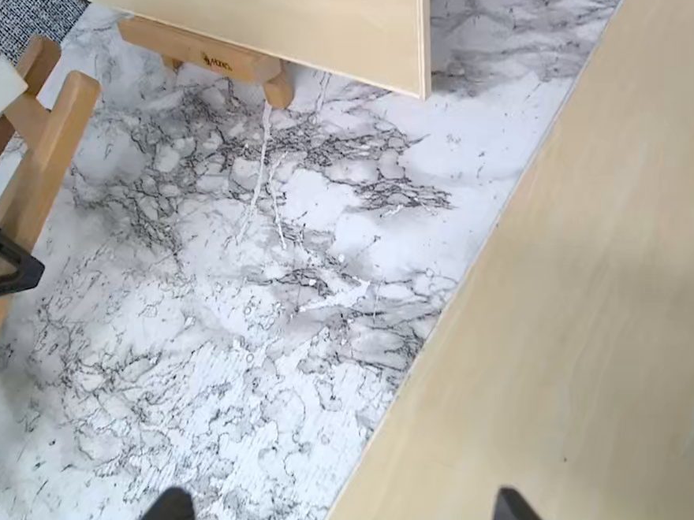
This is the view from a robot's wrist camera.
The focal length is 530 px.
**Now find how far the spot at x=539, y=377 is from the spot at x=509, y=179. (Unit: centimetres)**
11.7 centimetres

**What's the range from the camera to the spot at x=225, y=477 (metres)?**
0.314 metres

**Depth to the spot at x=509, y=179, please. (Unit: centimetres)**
32.7 centimetres

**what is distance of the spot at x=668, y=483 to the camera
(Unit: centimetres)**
23.1 centimetres

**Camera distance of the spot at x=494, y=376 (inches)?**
10.9 inches

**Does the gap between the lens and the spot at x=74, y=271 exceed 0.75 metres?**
no

